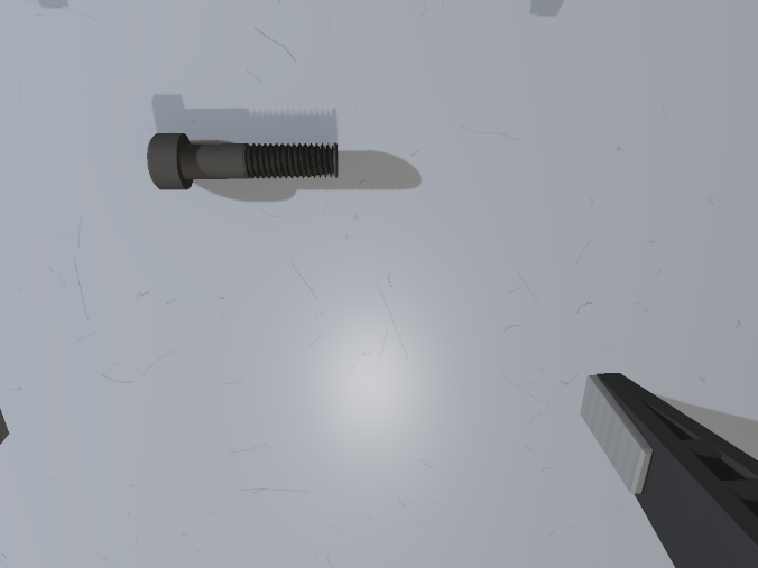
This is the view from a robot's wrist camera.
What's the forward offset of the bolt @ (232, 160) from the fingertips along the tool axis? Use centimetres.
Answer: Something like 6.5 cm.
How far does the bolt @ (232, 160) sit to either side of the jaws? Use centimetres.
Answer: Something like 2.0 cm left.
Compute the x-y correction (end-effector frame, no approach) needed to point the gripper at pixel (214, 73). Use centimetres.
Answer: Slide 2.5 cm left and 5.3 cm up.
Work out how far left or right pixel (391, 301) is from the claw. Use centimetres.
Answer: Around 2.6 cm right.
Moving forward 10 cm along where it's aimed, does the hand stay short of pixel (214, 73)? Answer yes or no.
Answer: no
